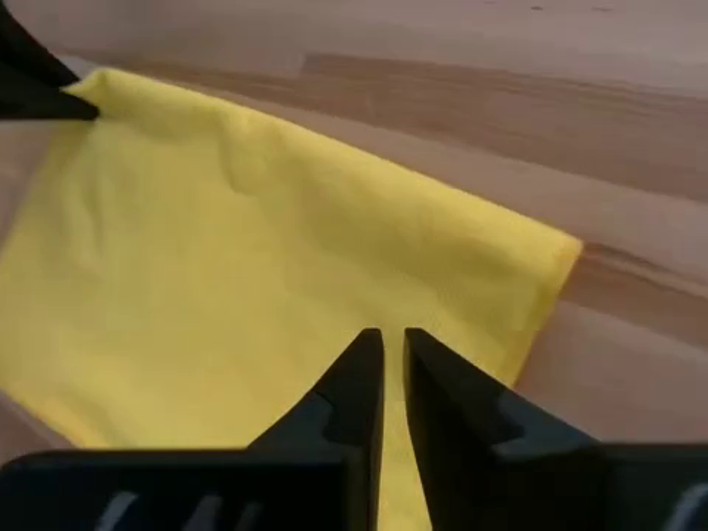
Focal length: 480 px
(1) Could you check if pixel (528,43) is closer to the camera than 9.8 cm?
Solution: no
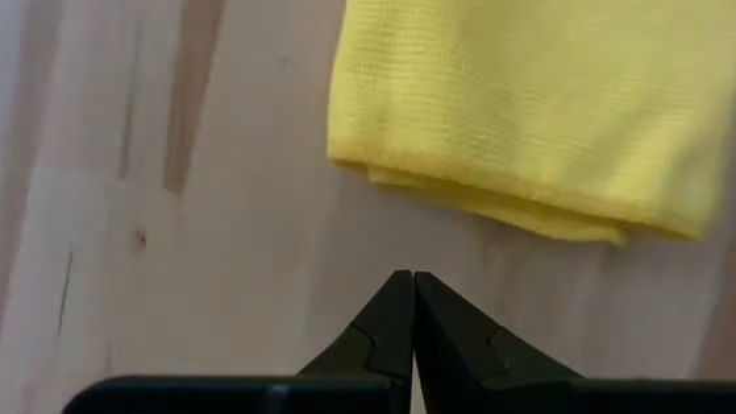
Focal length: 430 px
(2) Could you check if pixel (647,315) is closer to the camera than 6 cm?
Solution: no
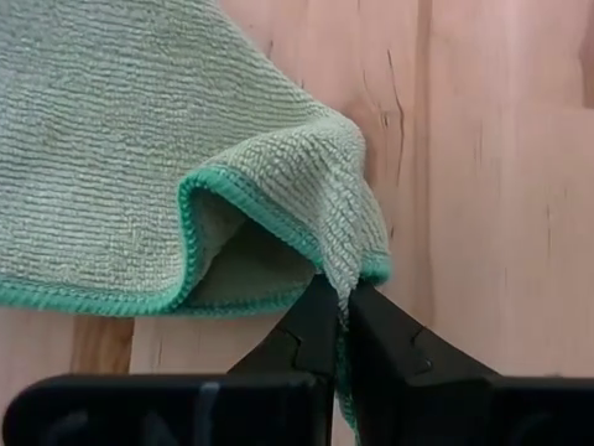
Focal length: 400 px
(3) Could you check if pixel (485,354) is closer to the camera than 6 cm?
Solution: no
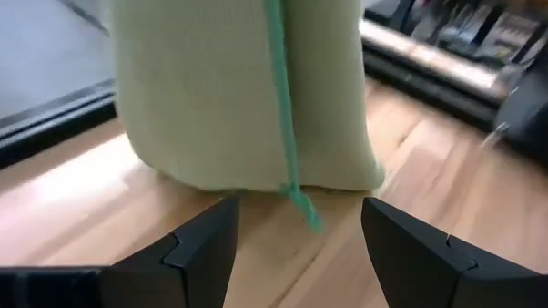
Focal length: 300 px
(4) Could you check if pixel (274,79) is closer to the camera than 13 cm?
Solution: no
